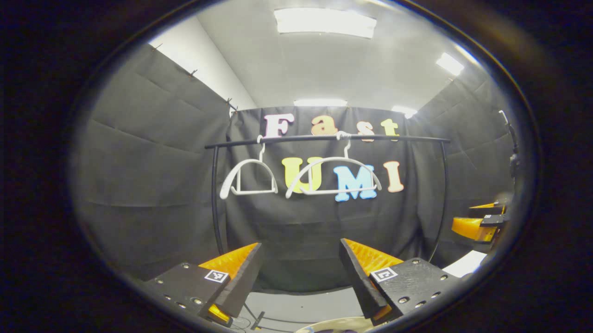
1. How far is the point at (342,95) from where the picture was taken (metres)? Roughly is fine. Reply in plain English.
About 2.6 metres from the camera.
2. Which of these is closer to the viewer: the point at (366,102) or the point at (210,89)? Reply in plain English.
The point at (210,89).
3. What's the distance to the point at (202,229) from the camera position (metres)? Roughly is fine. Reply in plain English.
0.8 metres, roughly.
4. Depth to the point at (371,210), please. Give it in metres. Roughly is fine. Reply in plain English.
0.9 metres or so.
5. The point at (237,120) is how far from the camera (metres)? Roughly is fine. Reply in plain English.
1.3 metres, roughly.
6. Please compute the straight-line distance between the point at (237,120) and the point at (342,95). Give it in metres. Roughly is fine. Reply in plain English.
Approximately 2.3 metres.
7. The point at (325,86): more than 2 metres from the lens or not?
yes
